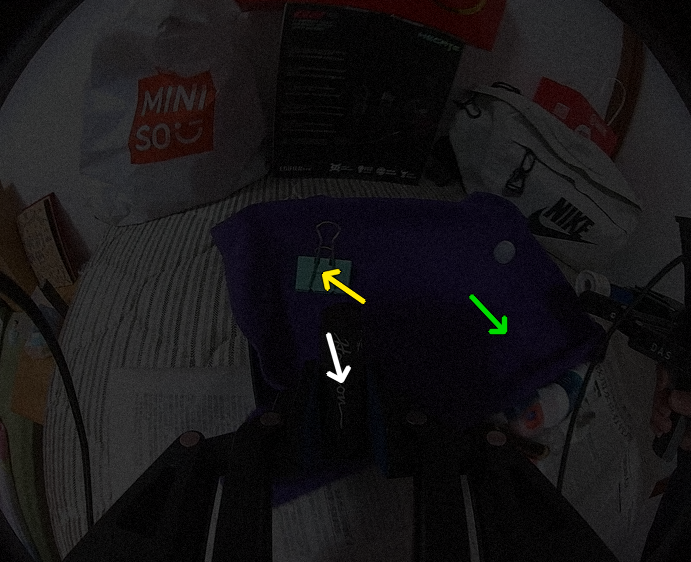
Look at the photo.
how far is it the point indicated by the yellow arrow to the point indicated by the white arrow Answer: 10.4 cm
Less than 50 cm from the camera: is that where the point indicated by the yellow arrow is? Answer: Yes
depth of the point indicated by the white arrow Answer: 11.4 cm
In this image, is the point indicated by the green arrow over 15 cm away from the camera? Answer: Yes
